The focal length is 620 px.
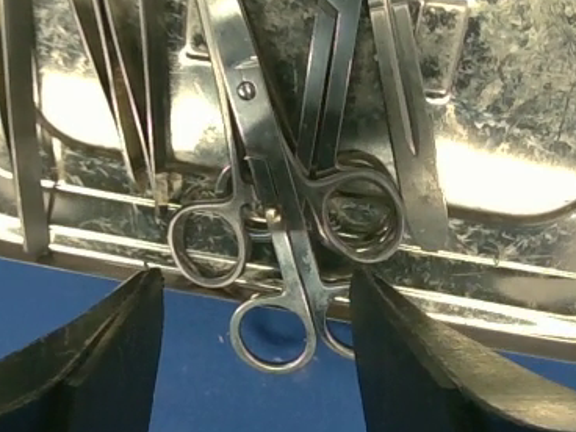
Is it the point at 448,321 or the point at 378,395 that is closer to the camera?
the point at 378,395

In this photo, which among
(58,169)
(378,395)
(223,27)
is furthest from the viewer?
(58,169)

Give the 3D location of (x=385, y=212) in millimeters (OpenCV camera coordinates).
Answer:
(28, -1, 182)

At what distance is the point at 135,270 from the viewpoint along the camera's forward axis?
196 millimetres

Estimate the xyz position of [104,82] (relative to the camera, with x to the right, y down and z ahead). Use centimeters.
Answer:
(-5.1, -3.7, 16.8)

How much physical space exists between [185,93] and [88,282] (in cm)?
7.4

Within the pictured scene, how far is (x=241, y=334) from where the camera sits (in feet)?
0.669

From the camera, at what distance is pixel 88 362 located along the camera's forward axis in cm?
8.6

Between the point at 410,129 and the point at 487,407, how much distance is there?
4.44 inches

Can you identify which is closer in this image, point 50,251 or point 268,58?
point 268,58

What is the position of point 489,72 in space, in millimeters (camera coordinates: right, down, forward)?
(52, -37, 162)

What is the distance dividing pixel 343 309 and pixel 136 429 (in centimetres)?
9.3

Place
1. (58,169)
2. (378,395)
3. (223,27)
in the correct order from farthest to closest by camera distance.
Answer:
(58,169), (223,27), (378,395)

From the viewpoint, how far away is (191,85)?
0.559ft

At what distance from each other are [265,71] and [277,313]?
78 mm

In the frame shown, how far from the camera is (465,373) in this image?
0.274ft

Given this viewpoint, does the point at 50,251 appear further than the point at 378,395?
Yes

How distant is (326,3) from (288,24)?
0.036 feet

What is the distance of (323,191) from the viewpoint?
0.180 meters

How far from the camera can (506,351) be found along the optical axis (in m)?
0.193

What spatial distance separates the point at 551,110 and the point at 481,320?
67 mm

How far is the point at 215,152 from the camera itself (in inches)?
7.03

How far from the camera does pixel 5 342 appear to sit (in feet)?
0.708
